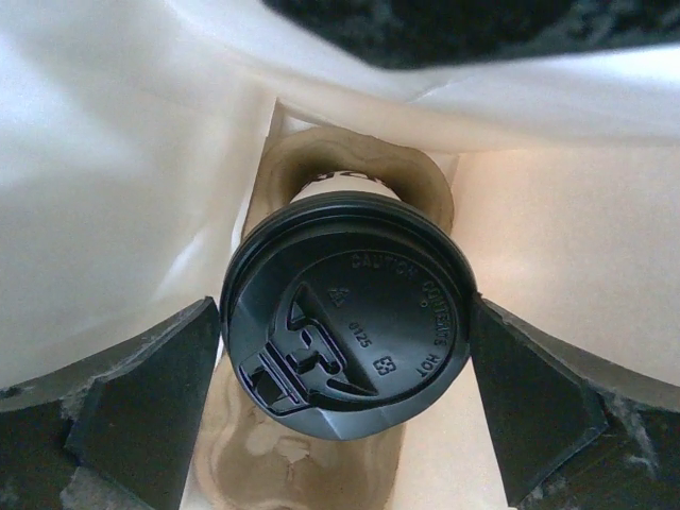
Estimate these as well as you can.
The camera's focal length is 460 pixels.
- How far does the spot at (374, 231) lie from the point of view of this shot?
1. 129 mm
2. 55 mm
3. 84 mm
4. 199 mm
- 1
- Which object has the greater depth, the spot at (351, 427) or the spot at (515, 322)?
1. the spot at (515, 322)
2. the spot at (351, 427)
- 2
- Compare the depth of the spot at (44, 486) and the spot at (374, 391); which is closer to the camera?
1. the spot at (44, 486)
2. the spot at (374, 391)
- 1
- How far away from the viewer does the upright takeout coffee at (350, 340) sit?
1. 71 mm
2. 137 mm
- 2
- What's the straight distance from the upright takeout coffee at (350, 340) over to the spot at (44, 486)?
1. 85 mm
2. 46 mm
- 1
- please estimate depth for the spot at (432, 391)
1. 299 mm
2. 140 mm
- 2
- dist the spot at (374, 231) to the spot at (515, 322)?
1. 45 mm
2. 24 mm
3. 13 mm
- 1
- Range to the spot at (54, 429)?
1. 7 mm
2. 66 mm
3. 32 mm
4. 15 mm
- 2
